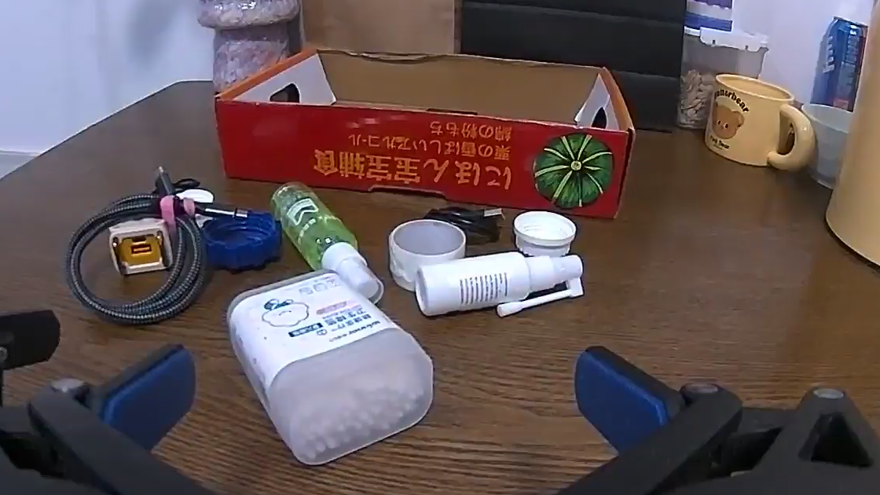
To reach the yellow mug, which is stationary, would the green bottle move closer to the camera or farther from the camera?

Farther.

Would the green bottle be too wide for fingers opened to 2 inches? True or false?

False.

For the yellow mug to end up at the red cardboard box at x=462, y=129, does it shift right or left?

Left.

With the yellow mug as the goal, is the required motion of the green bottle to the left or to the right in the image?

Right.

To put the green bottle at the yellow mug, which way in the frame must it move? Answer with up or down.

Up.

